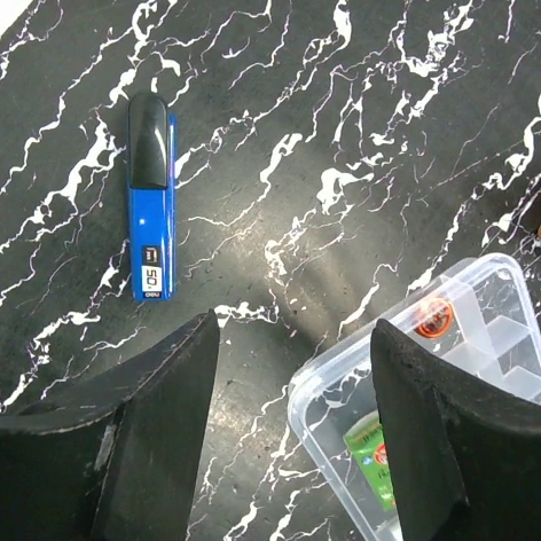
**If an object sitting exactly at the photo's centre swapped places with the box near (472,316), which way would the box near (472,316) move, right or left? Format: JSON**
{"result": "left"}

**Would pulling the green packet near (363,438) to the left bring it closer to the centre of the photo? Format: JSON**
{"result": "yes"}

